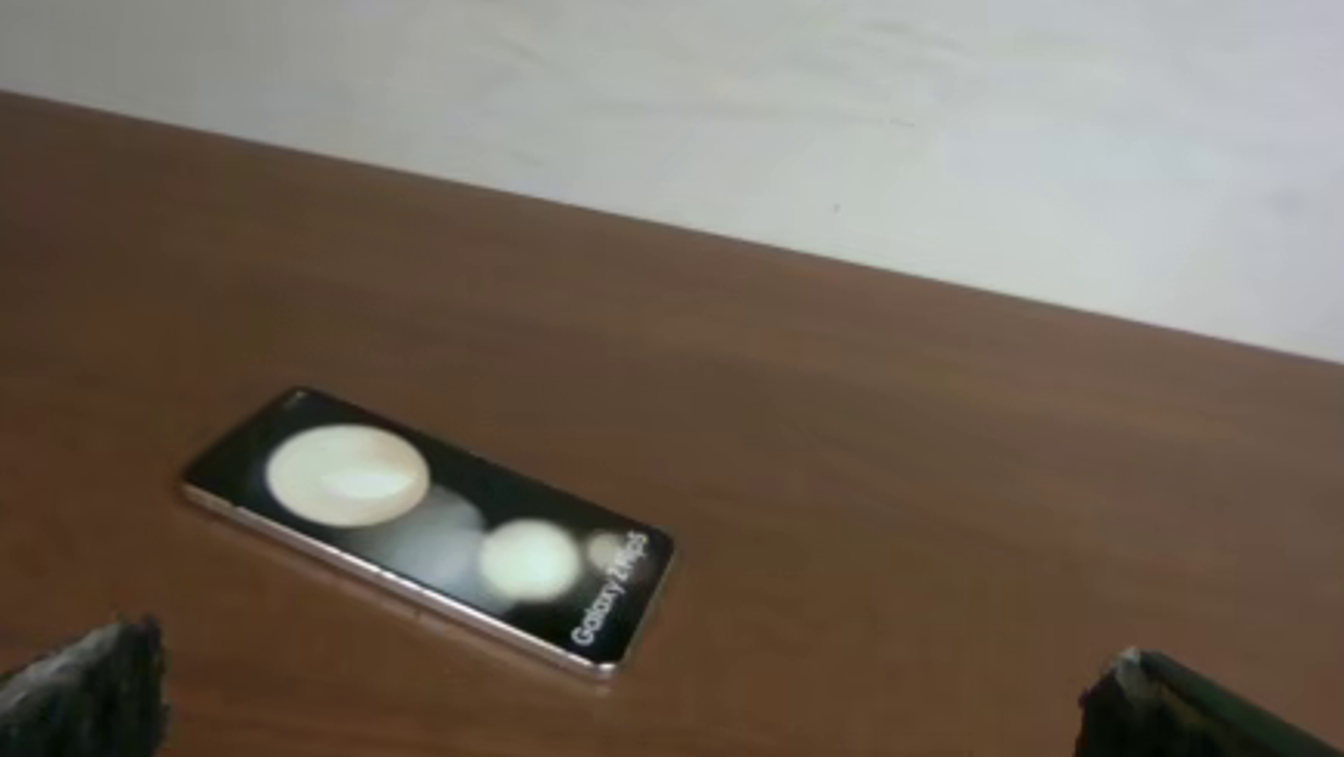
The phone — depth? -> 0.350 m
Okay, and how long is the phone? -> 0.165 m
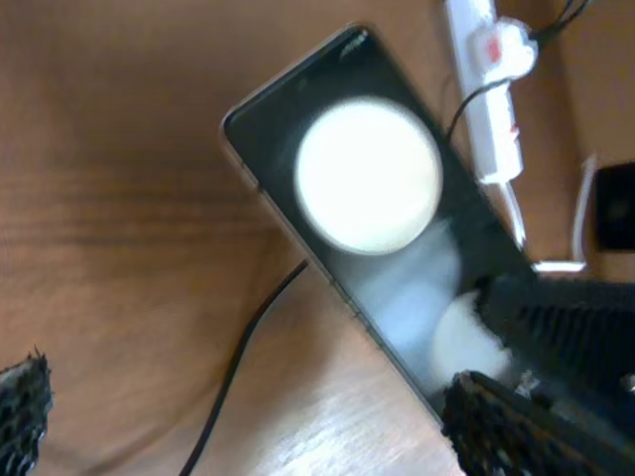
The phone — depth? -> 0.157 m
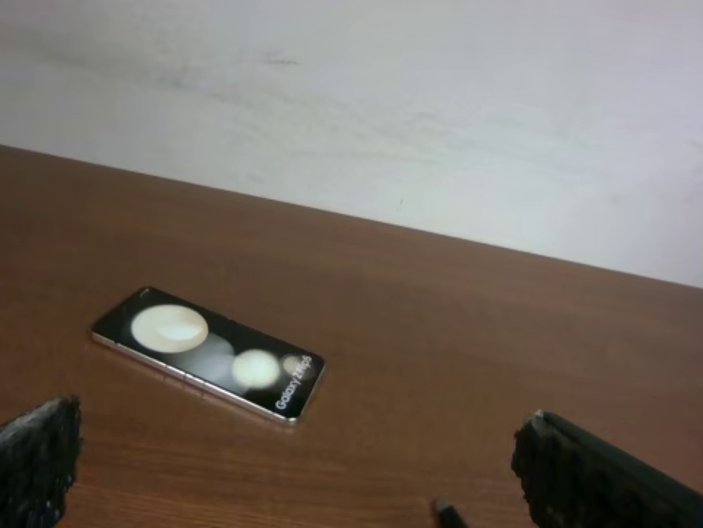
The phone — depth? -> 0.350 m
